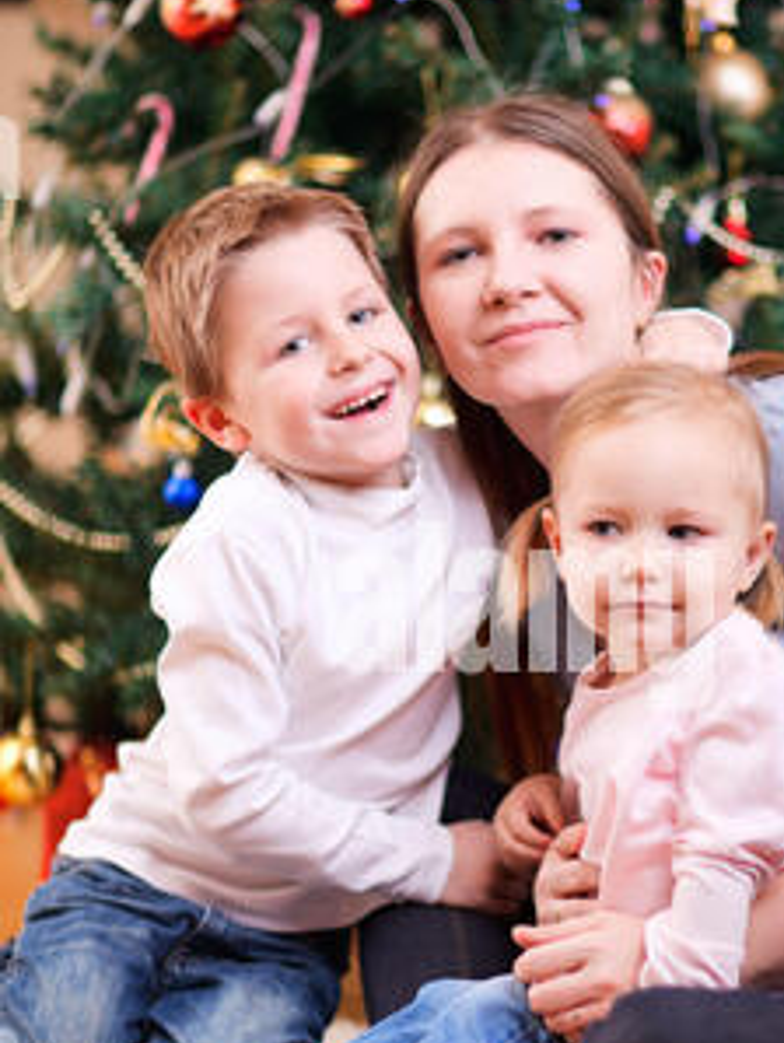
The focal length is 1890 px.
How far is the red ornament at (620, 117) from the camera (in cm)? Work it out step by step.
Endpoints: (603, 85), (649, 146)
True size ≈ 9.1 cm
Size in the image = √((649 - 603)² + (146 - 85)²) = 76 px
Distance = focal length × true size / size in the image = 1890 × 9.1 / 76 = 226.3 cm
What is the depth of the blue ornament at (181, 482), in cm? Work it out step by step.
Endpoints: (182, 458), (182, 512)
True size ≈ 6.5 cm
Size in the image = 512 - 458 = 54 px
Distance = focal length × true size / size in the image = 1890 × 6.5 / 54 = 227.5 cm
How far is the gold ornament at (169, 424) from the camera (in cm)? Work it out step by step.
Endpoints: (157, 384), (191, 458)
True size ≈ 9.6 cm
Size in the image = √((191 - 157)² + (458 - 384)²) = 81 px
Distance = focal length × true size / size in the image = 1890 × 9.6 / 81 = 224.0 cm
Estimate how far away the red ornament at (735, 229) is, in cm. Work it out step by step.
Endpoints: (735, 196), (737, 267)
True size ≈ 9.1 cm
Size in the image = √((737 - 735)² + (267 - 196)²) = 71 px
Distance = focal length × true size / size in the image = 1890 × 9.1 / 71 = 242.2 cm
